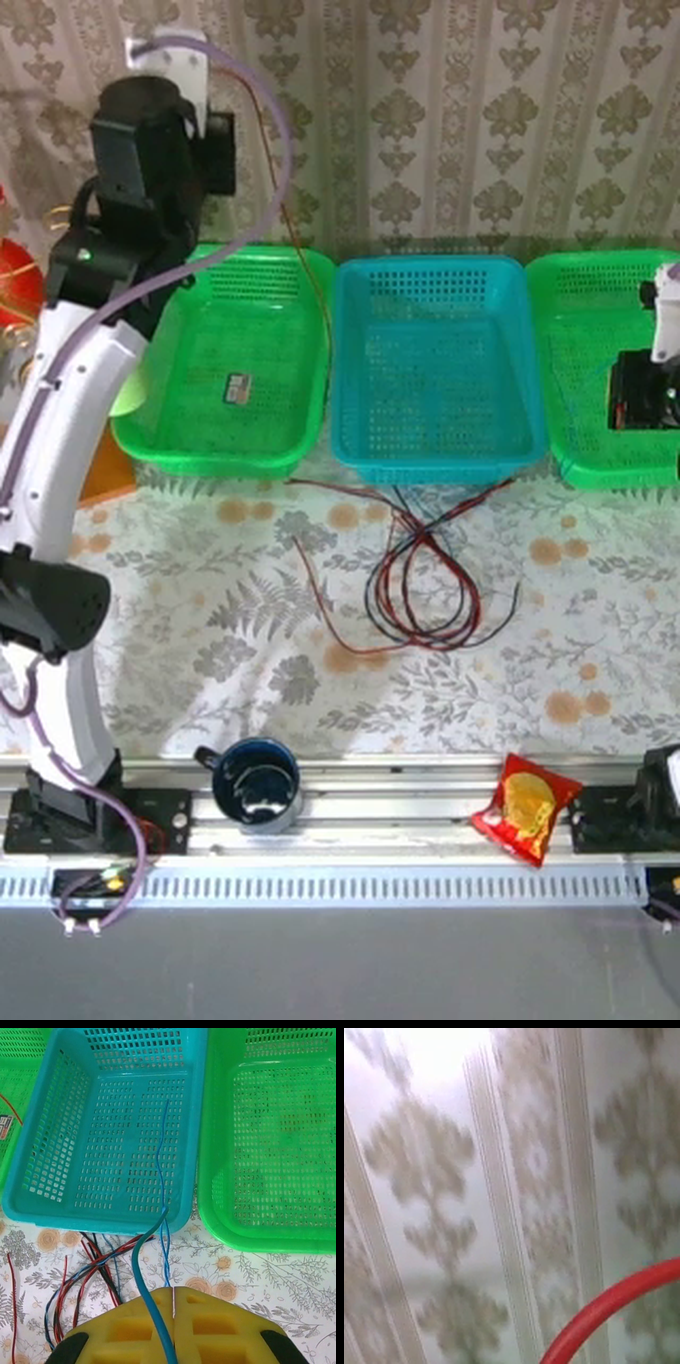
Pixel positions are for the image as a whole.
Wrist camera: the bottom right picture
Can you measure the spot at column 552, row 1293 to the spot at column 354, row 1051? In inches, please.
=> 8.1 inches
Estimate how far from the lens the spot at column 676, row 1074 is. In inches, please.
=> 12.6 inches
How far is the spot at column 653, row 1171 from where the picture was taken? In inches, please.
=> 13.8 inches
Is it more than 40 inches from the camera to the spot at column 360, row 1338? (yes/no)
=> No
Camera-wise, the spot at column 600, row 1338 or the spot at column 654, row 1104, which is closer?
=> The spot at column 654, row 1104
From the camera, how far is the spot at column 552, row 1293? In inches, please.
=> 15.7 inches
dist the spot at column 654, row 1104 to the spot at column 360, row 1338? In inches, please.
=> 10.8 inches
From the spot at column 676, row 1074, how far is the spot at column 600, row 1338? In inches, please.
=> 8.0 inches
